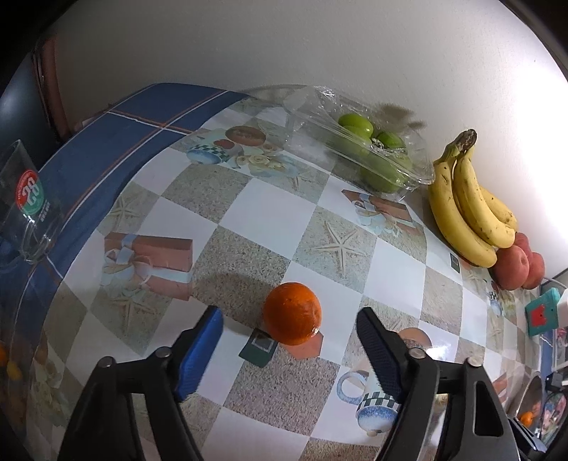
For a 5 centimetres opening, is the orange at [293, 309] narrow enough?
yes
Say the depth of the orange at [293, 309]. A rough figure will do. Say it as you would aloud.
twelve centimetres
